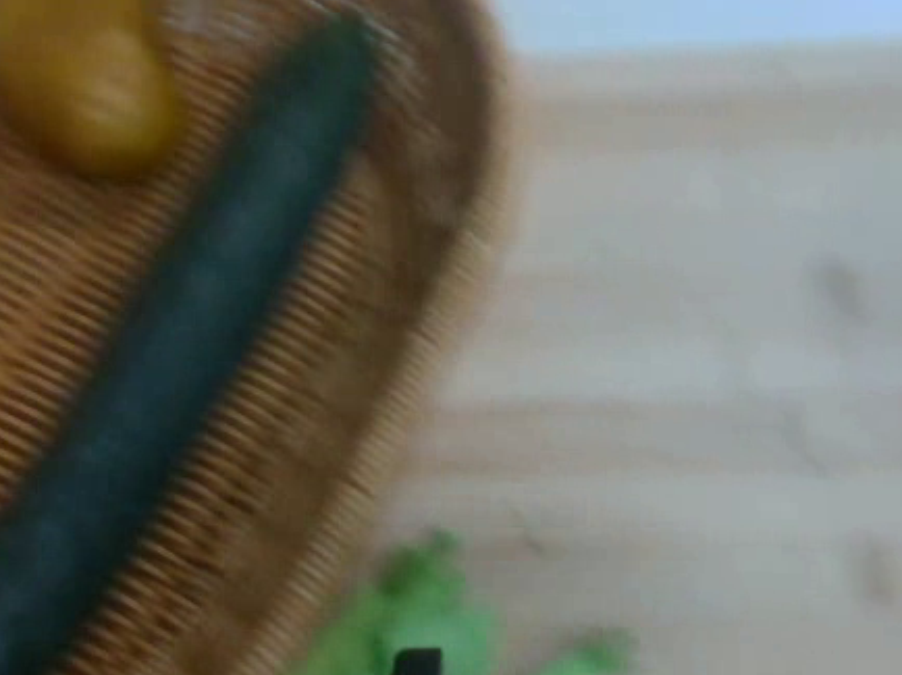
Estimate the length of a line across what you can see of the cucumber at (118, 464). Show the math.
Real span ≈ 3.3 cm
Edges: (58, 426), (165, 495)
Span in the image = √((165 − 58)² + (495 − 426)²) = 127 px
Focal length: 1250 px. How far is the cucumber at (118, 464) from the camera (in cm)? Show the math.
Depth = focal length × real span / span in the image = 1250 × 3.3 / 127 = 32.5 cm
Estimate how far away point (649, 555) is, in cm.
38.8
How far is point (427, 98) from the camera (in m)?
0.408
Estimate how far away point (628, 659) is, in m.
0.373
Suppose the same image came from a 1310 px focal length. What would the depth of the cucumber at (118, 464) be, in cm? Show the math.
Depth = focal length × real span / span in the image = 1310 × 3.3 / 127 = 34.0 cm
